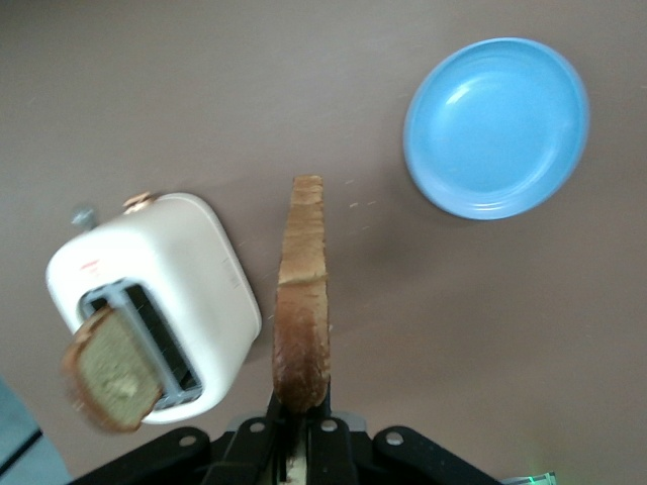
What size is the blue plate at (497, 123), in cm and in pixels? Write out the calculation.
Actual size ~ 20.4 cm
Opposite edges: (404, 128), (587, 128)
Size in the image = 587 - 404 = 183 px
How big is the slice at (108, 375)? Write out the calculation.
Actual size ~ 10.8 cm
Opposite edges: (81, 328), (138, 428)
Size in the image = sqrt((138 - 81)**2 + (428 - 328)**2) = 115 px
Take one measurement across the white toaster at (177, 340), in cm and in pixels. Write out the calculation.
Actual size ~ 21.7 cm
Opposite edges: (114, 219), (212, 406)
Size in the image = sqrt((212 - 114)**2 + (406 - 219)**2) = 211 px
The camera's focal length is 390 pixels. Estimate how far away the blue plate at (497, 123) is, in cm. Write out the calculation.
Depth = focal length * actual size / size in the image = 390 * 20.4 / 183 = 43.5 cm
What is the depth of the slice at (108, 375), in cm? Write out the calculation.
Depth = focal length * actual size / size in the image = 390 * 10.8 / 115 = 36.6 cm
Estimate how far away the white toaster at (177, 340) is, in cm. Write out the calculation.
Depth = focal length * actual size / size in the image = 390 * 21.7 / 211 = 40.1 cm
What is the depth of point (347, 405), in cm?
60.0
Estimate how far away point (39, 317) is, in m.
0.58
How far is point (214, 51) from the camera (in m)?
0.46
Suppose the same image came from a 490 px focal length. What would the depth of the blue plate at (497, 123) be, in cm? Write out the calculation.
Depth = focal length * actual size / size in the image = 490 * 20.4 / 183 = 54.6 cm
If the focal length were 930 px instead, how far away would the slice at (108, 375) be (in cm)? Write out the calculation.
Depth = focal length * actual size / size in the image = 930 * 10.8 / 115 = 87.3 cm
